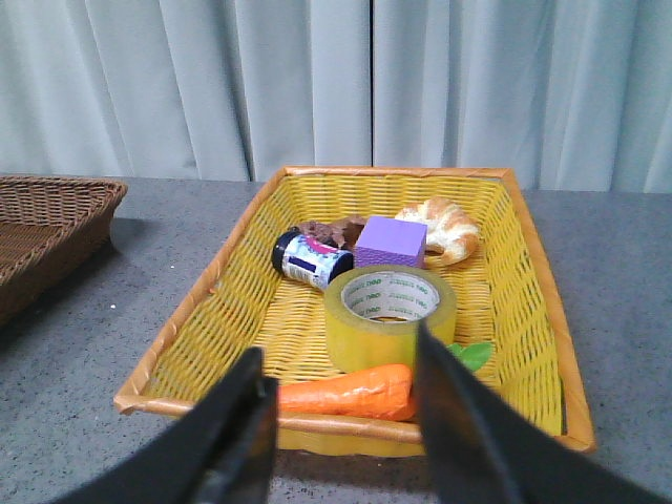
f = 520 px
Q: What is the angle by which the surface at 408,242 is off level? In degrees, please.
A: Roughly 5 deg
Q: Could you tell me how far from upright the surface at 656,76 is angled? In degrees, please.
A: Roughly 5 deg
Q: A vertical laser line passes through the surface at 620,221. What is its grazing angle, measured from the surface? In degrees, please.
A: Roughly 90 deg
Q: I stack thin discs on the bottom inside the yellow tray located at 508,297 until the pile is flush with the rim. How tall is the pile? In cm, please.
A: Roughly 8 cm
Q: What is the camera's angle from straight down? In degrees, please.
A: Roughly 60 deg
